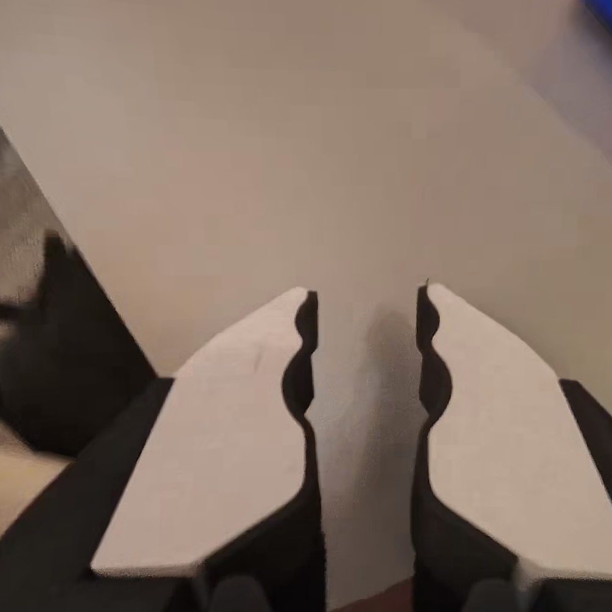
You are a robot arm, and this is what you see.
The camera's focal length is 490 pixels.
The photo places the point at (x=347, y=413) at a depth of 17 cm.
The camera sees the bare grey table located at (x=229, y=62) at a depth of 22 cm.
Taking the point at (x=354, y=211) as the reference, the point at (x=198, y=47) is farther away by 4 cm.
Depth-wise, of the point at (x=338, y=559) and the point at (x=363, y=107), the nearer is the point at (x=338, y=559).
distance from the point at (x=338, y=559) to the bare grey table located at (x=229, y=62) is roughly 20 cm
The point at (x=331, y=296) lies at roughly 18 cm from the camera.
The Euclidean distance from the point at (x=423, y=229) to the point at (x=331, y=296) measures 4 cm.
